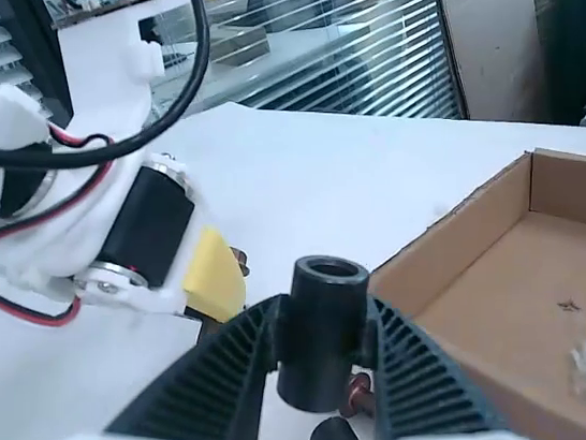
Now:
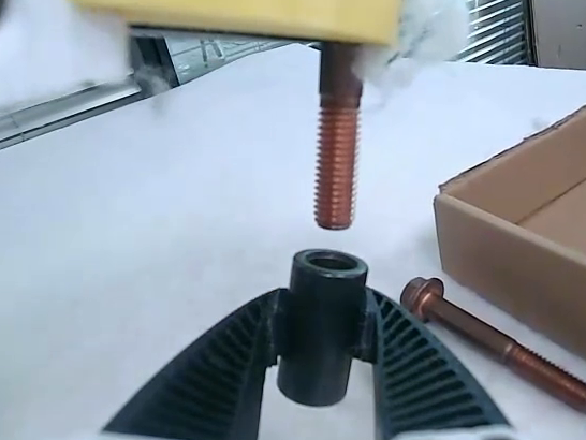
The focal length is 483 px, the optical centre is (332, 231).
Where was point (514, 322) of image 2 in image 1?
hidden
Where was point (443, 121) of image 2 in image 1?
[369, 189]
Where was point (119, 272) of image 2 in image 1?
[74, 389]
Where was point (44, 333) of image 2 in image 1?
out of view
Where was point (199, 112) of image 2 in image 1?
hidden
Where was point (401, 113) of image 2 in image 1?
[331, 182]
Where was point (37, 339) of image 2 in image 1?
out of view
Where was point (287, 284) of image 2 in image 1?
hidden
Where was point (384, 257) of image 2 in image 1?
hidden
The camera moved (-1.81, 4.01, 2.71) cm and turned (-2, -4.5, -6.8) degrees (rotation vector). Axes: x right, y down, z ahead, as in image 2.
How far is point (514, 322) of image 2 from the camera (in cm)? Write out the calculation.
Same point in image 1: hidden, so can't triangulate
Depth ≈ 18.6 cm
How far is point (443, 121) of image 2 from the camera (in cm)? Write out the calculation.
Same point in image 1: (369, 189)
Lens distortion: small
Corrected for the turn = (369, 189) rotated by (2, 4.5, 6.8) degrees = (413, 179)
Disparity in y = 179 - 121 = 58 px
Pixels from centre = 179 - 231 = -52 px
Depth = (focal length × move down - pixels from centre × move ahead) / disparity = (483 × 4.01 - (-52) × 2.71) / 58 = (1936.83 - (-140.92)) / 58 = 2077.75 / 58 = 35.8 cm
